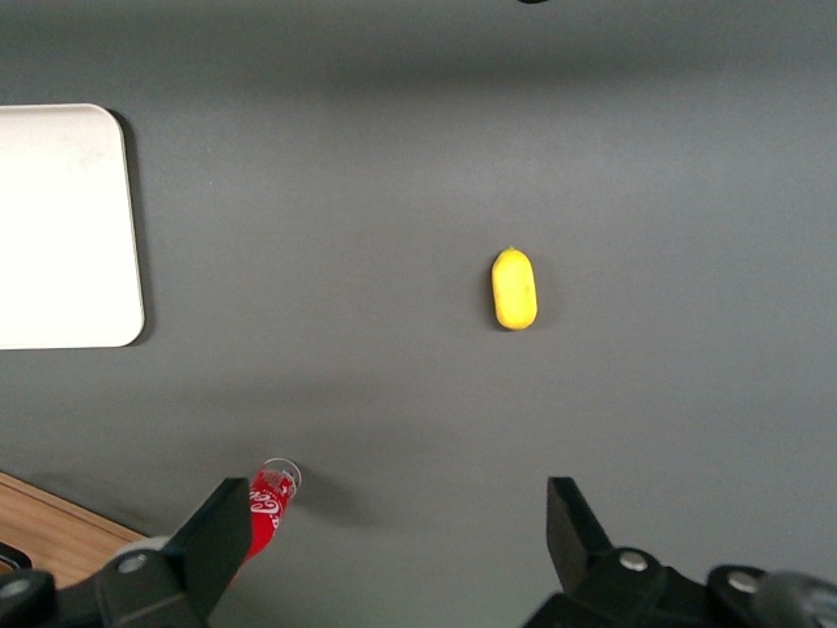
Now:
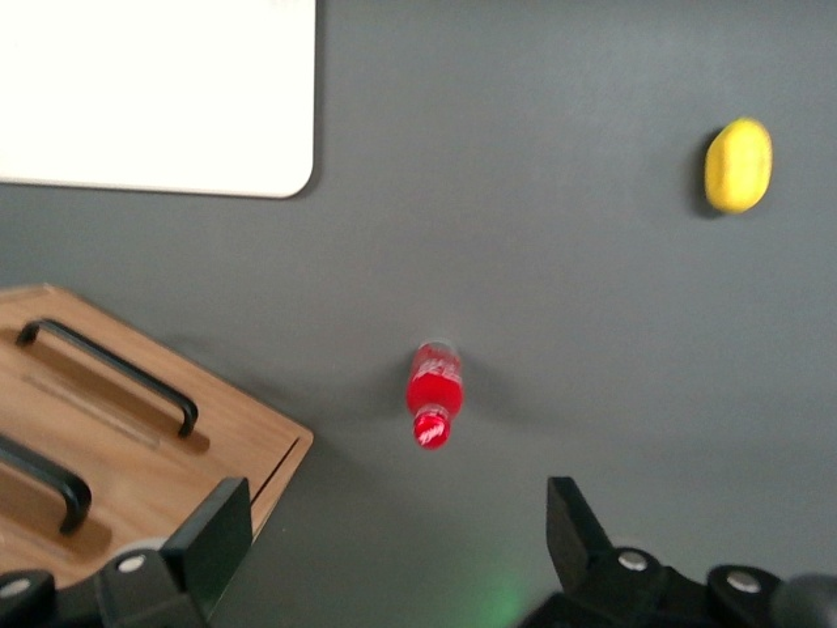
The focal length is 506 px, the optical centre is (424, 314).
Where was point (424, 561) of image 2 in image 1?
out of view
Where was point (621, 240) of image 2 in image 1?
[430, 357]
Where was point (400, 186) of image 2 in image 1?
[226, 328]
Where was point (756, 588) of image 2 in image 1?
on the gripper
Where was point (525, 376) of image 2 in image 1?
[362, 483]
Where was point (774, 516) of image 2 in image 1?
hidden
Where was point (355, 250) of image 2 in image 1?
[193, 386]
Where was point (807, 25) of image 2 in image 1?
[562, 162]
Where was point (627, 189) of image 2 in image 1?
[428, 312]
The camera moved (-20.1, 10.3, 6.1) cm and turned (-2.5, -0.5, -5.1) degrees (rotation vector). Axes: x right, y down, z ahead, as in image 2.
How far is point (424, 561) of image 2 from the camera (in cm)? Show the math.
In image 1: out of view, so can't triangulate
Depth by eye ≈ 61.4 cm
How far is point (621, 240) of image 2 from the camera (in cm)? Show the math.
In image 1: (430, 357)
Lens distortion: small
With the camera's turn undone = (430, 357) rotated by (2.5, 0.5, 5.1) degrees = (432, 335)
Disparity in x = 432 - 621 = -189 px
Pixels from centre = 432 - 424 = 8 px
Depth = (focal length * move right - pixels from centre * move ahead) / disparity = (506 * (-20.1) - 8 * 6.1) / (-189) = (-10170.6 - 48.8) / (-189) = -10219.4 / (-189) = 54.1 cm
